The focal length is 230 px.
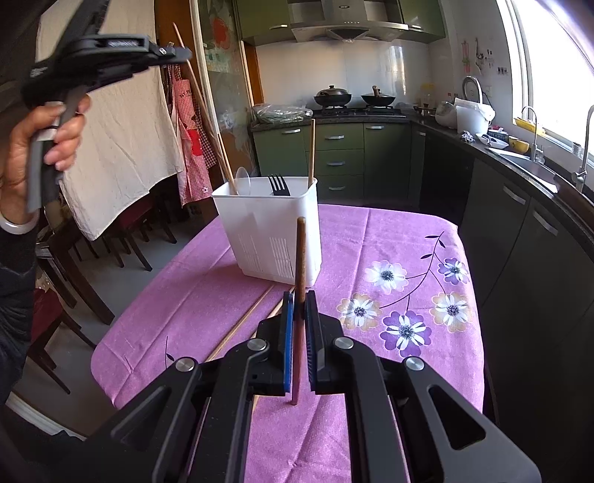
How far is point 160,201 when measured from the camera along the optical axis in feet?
6.21

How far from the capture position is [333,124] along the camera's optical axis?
1551mm

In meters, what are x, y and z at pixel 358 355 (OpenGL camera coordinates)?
(0.022, -0.039, -0.072)

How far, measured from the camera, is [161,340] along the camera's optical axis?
0.29 metres

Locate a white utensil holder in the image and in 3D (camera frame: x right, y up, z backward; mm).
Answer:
(265, 230), at (-39, 20, -302)

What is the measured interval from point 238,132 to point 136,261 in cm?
148.4

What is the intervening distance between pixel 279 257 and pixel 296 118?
1680 mm

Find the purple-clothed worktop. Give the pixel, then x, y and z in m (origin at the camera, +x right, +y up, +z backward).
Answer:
[372, 237], at (0.151, 0.015, -0.431)

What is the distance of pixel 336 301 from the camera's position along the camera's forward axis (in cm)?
32.2

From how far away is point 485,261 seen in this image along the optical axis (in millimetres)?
737

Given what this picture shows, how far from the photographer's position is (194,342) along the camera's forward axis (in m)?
0.29

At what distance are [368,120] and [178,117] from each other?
1.32m

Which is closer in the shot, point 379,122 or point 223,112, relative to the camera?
point 223,112

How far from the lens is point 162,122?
1026 millimetres

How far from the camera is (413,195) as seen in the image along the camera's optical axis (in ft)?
5.45

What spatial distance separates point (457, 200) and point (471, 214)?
15.3 centimetres

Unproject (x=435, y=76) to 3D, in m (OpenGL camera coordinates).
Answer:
(1.335, 1.597, -1.408)

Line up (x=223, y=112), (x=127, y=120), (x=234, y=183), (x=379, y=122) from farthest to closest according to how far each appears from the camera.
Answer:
(x=379, y=122), (x=223, y=112), (x=127, y=120), (x=234, y=183)

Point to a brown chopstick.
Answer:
(299, 261)

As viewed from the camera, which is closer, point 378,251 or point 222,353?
point 222,353
